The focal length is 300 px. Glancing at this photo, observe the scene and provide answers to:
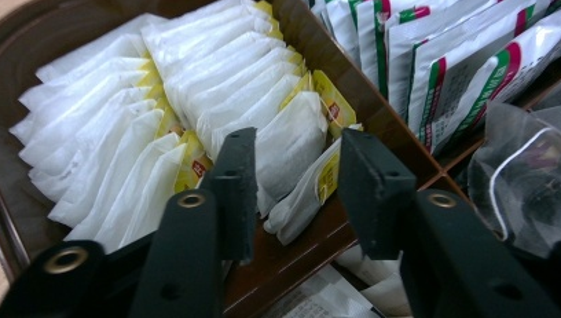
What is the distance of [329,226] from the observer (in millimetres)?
122

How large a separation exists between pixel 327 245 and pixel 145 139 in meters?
0.08

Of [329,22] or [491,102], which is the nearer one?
[491,102]

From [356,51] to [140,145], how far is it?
9.8cm

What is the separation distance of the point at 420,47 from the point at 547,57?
0.05 m

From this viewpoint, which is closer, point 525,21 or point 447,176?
point 447,176

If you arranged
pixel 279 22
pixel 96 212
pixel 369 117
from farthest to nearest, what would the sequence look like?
1. pixel 279 22
2. pixel 369 117
3. pixel 96 212

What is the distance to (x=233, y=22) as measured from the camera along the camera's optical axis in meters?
0.13

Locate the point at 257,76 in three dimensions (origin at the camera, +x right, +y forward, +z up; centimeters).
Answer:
(-1.0, 12.7, 3.5)

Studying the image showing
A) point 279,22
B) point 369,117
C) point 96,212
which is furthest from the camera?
point 279,22

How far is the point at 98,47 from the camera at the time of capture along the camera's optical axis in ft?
0.40

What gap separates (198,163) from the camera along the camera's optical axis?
0.12 meters

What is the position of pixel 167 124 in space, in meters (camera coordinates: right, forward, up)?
(-0.048, 0.125, 0.014)

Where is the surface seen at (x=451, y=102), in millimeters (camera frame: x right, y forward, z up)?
(79, 138, 26)

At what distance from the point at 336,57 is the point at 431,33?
3.7cm

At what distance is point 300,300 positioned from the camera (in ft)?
0.35

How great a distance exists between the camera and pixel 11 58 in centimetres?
10.4

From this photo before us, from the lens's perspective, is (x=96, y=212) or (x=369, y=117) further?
(x=369, y=117)

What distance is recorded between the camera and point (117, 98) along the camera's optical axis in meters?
0.12

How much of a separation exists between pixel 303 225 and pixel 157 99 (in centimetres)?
8.1

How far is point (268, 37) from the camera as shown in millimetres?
136

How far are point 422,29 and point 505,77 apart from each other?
35mm

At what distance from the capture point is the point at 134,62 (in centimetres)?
12.5
